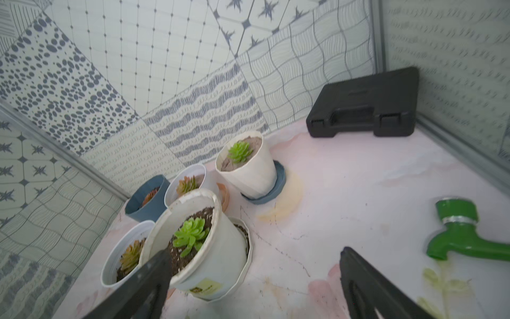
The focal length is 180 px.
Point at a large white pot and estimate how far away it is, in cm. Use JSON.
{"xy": [254, 178], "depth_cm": 40.8}
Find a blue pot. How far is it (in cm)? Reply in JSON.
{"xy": [149, 213], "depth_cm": 48.9}
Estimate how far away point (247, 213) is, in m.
0.460
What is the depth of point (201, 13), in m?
0.491
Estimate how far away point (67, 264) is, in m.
0.655
